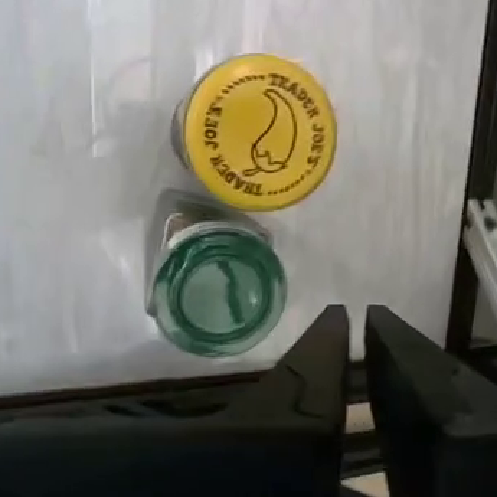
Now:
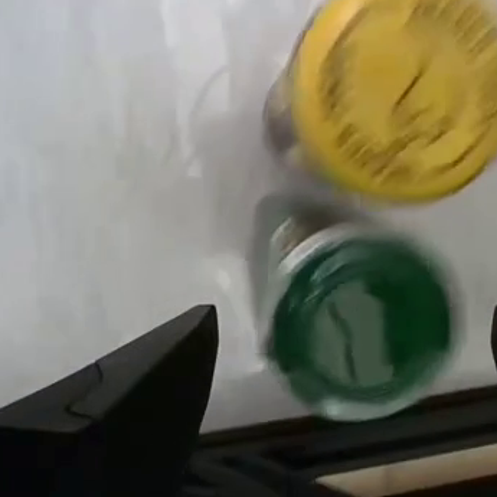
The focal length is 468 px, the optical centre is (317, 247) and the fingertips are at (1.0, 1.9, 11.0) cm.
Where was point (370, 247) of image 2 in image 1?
[231, 237]
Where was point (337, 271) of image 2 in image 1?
[203, 251]
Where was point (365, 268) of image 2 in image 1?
[224, 252]
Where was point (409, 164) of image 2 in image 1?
[258, 186]
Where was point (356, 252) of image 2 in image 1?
[220, 240]
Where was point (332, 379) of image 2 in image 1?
[197, 326]
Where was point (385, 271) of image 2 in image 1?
[238, 255]
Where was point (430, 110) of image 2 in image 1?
[274, 152]
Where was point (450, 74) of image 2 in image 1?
[290, 130]
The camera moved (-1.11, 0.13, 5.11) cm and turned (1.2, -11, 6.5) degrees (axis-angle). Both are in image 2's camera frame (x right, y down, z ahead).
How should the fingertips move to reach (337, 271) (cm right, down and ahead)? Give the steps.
Match in image 1: (203, 251)
Lens distortion: small
Corrected for the turn = (203, 251) rotated by (-1.2, 11, -6.5) degrees = (296, 268)
Shift in x = 296 - 337 = -41 px
Pixels from centre = 296 - 317 = -21 px
Depth = (focal length * move right - pixels from centre * move ahead) / shift = (468 * (-1.11) - (-21) * 5.11) / (-41) = (-519.48 - (-107.31)) / (-41) = -412.17 / (-41) = 10.1 cm
Right of the camera = (x - centre x) * depth / focal length = (337 - 317) * 10.1 / 468 = 0.4 cm
Down from the camera = (y - centre y) * depth / focal length = (271 - 247) * 10.1 / 468 = 0.5 cm
Offset = (right, down, depth) - fingertips = (0.4, 0.5, 10.1) - (1.0, 1.9, 11.0) = (-0.6, -1.4, -0.9) cm
Would the fingertips close on that exact spot? maybe
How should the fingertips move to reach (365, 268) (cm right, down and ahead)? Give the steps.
Match in image 1: (224, 252)
Lens distortion: small
Corrected for the turn = (224, 252) rotated by (-1.2, 11, -6.5) degrees = (317, 267)
Shift in x = 317 - 365 = -48 px
Pixels from centre = 317 - 317 = 0 px
Depth = (focal length * move right - pixels from centre * move ahead) / shift = (468 * (-1.11) - 0 * 5.11) / (-48) = (-519.48 - 0) / (-48) = -519.48 / (-48) = 10.8 cm
Right of the camera = (x - centre x) * depth / focal length = (365 - 317) * 10.8 / 468 = 1.1 cm
Down from the camera = (y - centre y) * depth / focal length = (268 - 247) * 10.8 / 468 = 0.5 cm
Offset = (right, down, depth) - fingertips = (1.1, 0.5, 10.8) - (1.0, 1.9, 11.0) = (0.1, -1.4, -0.2) cm
Would the fingertips close on that exact spot? maybe
